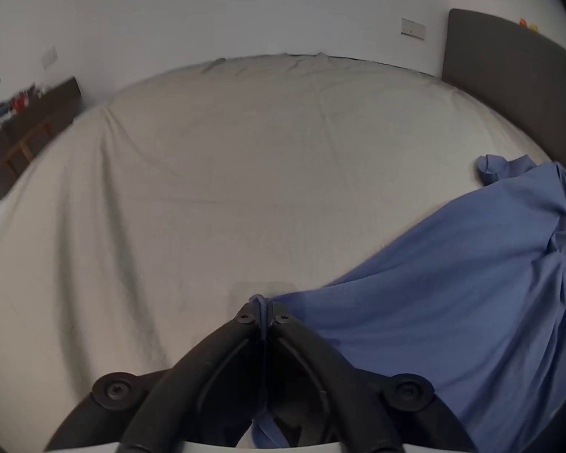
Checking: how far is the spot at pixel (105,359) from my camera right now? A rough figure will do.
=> about 91 mm
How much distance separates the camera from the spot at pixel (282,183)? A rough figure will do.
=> about 196 mm
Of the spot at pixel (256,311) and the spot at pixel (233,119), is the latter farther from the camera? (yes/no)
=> yes
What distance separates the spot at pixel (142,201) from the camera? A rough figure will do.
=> about 185 mm
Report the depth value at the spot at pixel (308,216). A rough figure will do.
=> about 171 mm
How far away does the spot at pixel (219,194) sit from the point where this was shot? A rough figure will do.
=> about 188 mm
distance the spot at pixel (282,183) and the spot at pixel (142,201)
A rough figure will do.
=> about 149 mm
